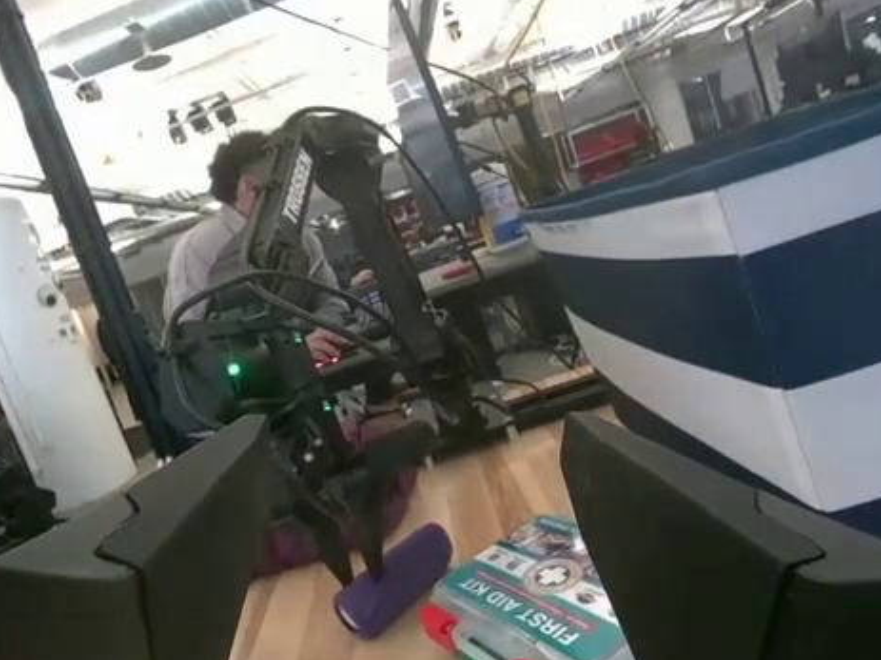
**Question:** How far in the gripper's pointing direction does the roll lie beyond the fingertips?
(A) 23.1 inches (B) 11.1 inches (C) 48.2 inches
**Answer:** B

